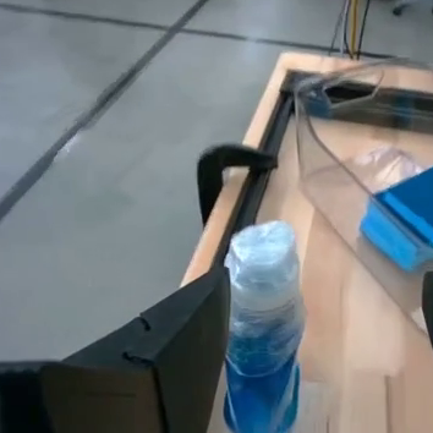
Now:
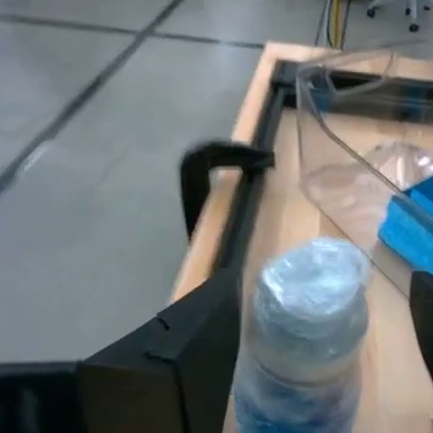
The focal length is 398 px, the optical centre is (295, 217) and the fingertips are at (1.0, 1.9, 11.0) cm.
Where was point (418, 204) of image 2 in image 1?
[387, 205]
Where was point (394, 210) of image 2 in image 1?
[371, 209]
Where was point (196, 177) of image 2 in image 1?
[211, 175]
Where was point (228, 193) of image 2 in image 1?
[236, 190]
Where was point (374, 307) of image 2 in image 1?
[349, 289]
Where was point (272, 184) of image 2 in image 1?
[275, 182]
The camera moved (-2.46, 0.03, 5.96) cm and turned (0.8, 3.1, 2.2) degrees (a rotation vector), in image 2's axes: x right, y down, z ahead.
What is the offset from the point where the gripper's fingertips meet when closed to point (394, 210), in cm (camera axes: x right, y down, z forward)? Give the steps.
Same point in image 1: (371, 209)
Lens distortion: small
Corrected for the turn = (371, 209) rotated by (-0.8, -3.1, -2.2) degrees = (349, 212)
Shift in x = 349 - 394 = -45 px
Pixels from centre = 349 - 295 = 54 px
Depth = (focal length · move right - pixels from centre · move ahead) / shift = (398 · (-2.46) - 54 · 5.96) / (-45) = (-979.08 - 321.84) / (-45) = -1300.92 / (-45) = 28.9 cm
Right of the camera = (x - centre x) · depth / focal length = (394 - 295) · 28.9 / 398 = 7.2 cm
Down from the camera = (y - centre y) · depth / focal length = (210 - 217) · 28.9 / 398 = -0.5 cm
From the fingertips = (right, down, depth) - fingertips = (7.2, -0.5, 28.9) - (1.0, 1.9, 11.0) = (6.2, -2.4, 17.9) cm
Would the fingertips close on that exact spot? no
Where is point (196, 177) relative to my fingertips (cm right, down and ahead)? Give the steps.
Same point in image 1: (211, 175)
Lens distortion: small
Corrected for the turn = (211, 175) rotated by (-0.8, -3.1, -2.2) degrees = (187, 184)
Shift in x = 187 - 196 = -9 px, too small to triangulate
Depth by eye ≈ 34.1 cm
Right of the camera = (x - centre x) · depth / focal length = (196 - 295) · 34.1 / 398 = -8.5 cm
Down from the camera = (y - centre y) · depth / focal length = (177 - 217) · 34.1 / 398 = -3.4 cm
From the fingertips = (right, down, depth) - fingertips = (-8.5, -3.4, 34.1) - (1.0, 1.9, 11.0) = (-9.5, -5.3, 23.1) cm
Would the fingertips close on that exact spot? no
